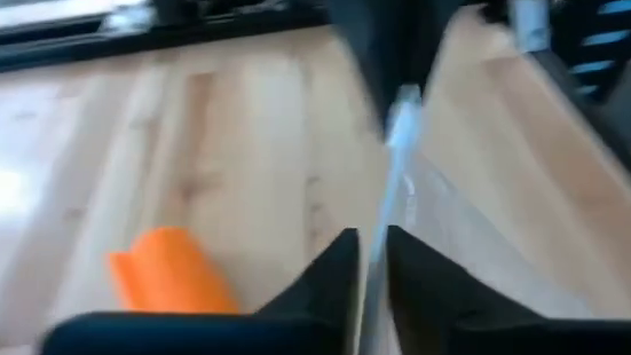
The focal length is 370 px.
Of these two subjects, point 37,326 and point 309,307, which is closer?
point 309,307

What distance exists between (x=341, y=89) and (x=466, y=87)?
11.8 cm

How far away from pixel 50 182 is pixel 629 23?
0.67 metres

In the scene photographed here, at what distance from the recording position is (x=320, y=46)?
41.4cm

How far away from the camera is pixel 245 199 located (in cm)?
29.0

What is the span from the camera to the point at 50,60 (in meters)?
0.45

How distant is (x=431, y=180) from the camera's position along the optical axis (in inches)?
11.00

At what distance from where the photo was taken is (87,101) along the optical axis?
0.40m

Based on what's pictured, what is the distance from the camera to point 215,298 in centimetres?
20.7

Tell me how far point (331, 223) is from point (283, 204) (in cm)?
4.1

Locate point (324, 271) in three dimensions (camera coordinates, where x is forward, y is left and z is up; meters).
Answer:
(0.074, -0.002, -0.019)

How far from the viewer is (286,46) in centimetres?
42.2

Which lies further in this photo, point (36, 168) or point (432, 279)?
point (36, 168)

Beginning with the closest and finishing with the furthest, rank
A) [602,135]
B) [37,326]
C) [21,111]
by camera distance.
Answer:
[37,326] < [602,135] < [21,111]

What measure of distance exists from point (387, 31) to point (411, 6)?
13mm

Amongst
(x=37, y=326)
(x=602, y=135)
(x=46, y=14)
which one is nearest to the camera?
(x=37, y=326)

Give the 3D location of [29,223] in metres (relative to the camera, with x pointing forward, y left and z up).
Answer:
(0.301, 0.226, -0.037)

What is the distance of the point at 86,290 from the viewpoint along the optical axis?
25.8 cm

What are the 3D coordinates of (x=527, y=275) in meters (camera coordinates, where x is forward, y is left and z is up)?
(0.226, -0.133, -0.062)

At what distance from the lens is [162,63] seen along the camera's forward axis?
0.43 meters

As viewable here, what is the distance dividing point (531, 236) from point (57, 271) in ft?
1.09

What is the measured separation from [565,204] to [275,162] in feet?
0.72

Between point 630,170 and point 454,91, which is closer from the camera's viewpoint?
point 630,170
